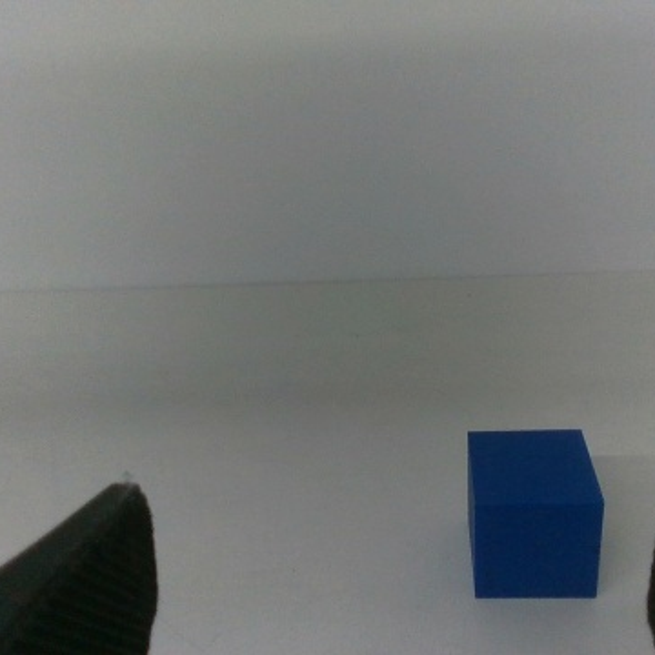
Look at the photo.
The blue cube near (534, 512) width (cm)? 5.1 cm.
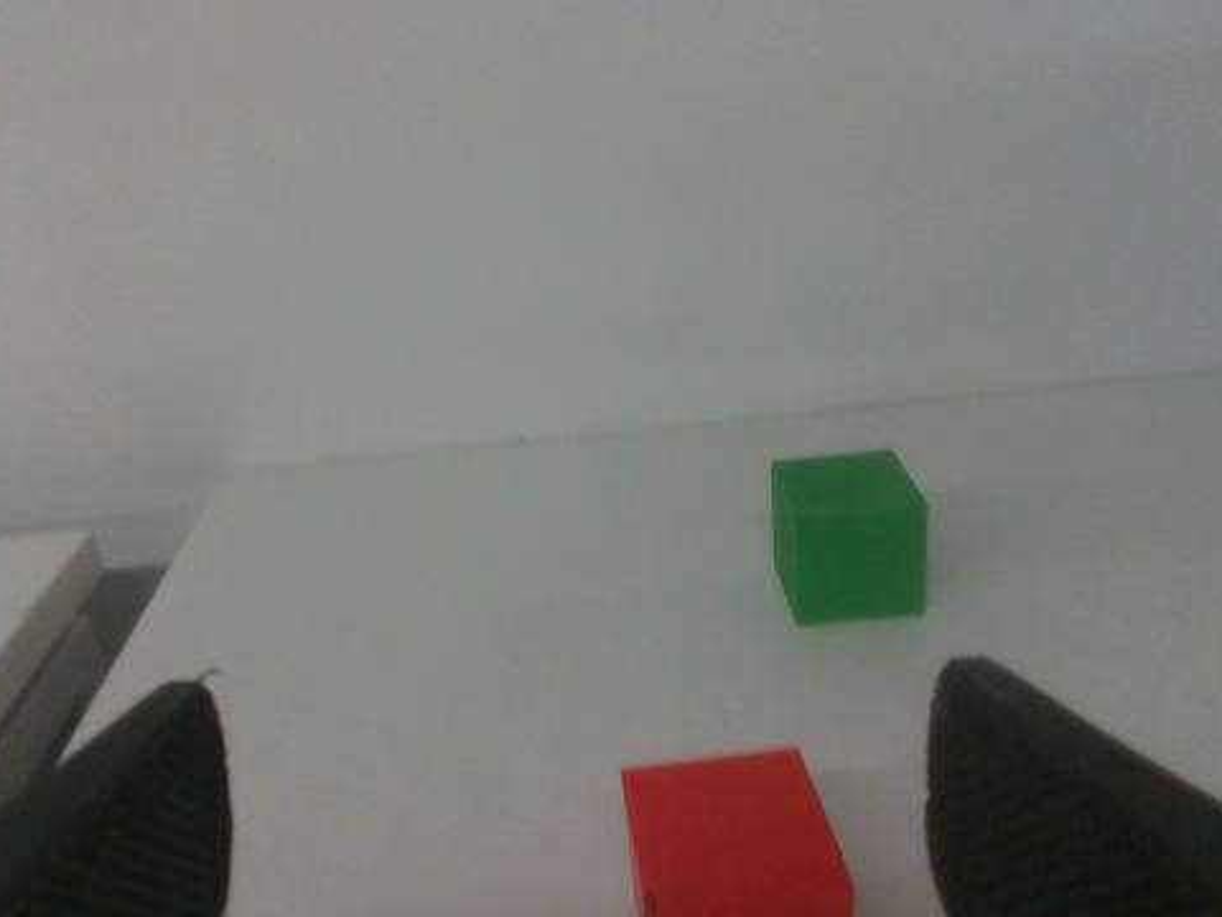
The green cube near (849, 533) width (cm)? 6.0 cm.
